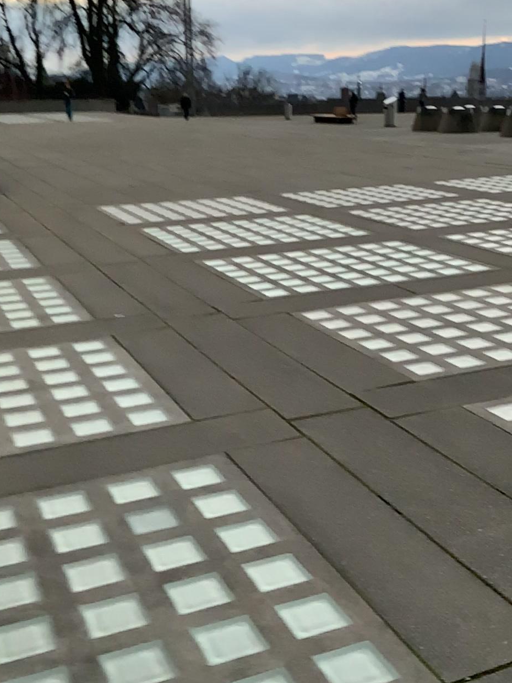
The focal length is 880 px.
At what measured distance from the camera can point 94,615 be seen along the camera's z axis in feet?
8.97

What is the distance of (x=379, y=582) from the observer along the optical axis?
9.34 feet

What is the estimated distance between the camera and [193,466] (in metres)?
3.76

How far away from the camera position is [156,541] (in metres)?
3.17

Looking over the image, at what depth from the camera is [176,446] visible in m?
3.98

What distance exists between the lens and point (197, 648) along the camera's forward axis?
2.59 m

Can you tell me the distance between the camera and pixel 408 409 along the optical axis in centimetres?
433

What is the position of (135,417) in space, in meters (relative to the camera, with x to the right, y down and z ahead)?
(-0.58, 0.37, 4.32)

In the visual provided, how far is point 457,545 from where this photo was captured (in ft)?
9.99

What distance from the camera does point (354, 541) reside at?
311 centimetres
